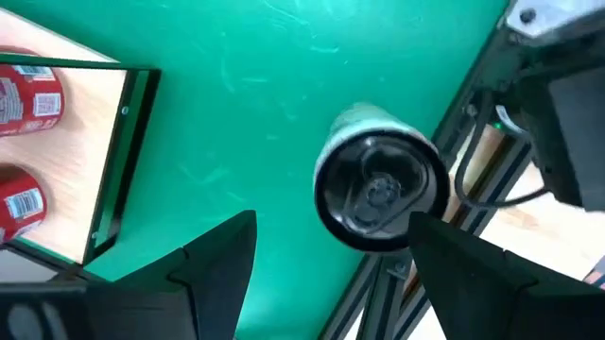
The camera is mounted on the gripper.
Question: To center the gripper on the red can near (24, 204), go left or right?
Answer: Left.

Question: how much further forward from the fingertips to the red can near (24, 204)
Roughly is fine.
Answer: 14 cm.

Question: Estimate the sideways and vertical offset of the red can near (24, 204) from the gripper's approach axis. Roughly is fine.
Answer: 25 cm left; 6 cm down.

